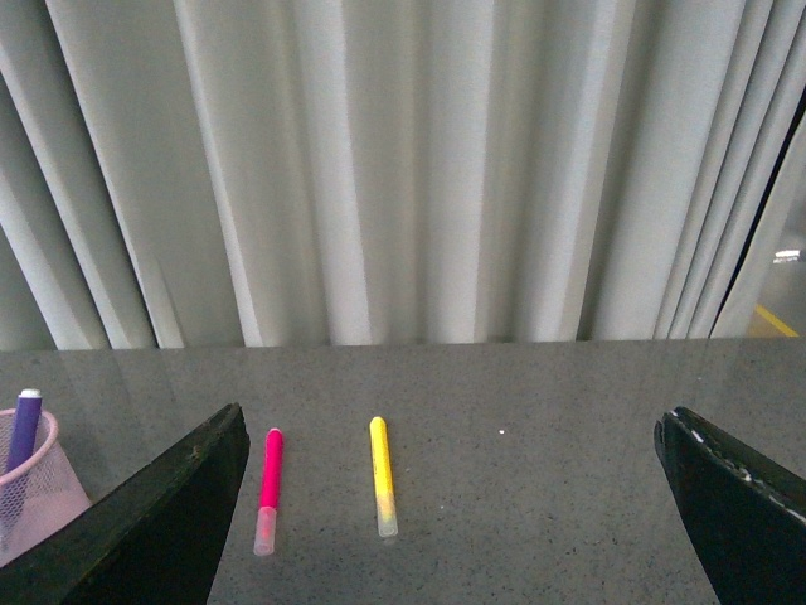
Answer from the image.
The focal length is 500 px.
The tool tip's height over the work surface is 29.0 cm.
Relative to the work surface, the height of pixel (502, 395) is 0.0 cm.
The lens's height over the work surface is 35.8 cm.
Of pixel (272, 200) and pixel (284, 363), pixel (284, 363) is lower.
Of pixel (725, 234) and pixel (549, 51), pixel (549, 51) is higher.
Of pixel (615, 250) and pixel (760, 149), pixel (760, 149) is higher.
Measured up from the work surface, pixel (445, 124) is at 27.4 cm.
